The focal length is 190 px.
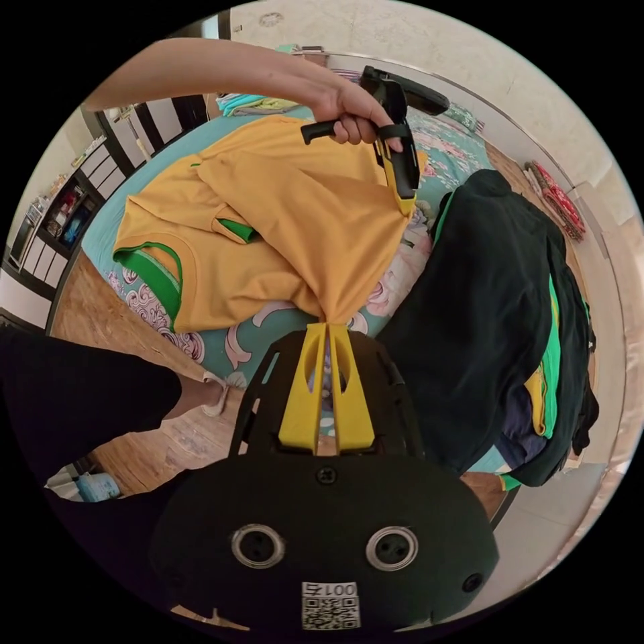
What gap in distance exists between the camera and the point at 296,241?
190mm

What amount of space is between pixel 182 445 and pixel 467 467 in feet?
3.267

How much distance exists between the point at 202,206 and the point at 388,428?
352 mm

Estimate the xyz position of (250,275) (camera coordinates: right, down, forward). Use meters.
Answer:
(-0.078, -0.055, 0.187)

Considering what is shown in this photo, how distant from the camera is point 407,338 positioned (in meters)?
0.187

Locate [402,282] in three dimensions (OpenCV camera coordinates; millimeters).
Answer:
(99, -57, 221)

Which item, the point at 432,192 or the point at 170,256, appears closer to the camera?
the point at 170,256

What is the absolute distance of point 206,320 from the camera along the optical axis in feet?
0.561

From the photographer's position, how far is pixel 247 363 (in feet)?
0.598

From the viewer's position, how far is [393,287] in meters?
0.217

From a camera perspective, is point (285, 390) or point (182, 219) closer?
point (285, 390)

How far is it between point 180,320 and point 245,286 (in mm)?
81

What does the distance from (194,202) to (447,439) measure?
49.0 cm

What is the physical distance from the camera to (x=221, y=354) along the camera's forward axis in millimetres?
184

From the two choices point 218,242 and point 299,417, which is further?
point 218,242

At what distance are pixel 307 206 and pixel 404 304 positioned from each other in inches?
6.33

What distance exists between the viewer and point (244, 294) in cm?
17.4

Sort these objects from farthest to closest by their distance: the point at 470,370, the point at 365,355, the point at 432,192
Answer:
the point at 432,192, the point at 470,370, the point at 365,355

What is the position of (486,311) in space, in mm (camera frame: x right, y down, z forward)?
(187, -18, 168)

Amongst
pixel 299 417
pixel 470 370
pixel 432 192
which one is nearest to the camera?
pixel 299 417

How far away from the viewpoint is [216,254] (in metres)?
0.200

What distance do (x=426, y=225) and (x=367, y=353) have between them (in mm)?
286

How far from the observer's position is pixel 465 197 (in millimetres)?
204
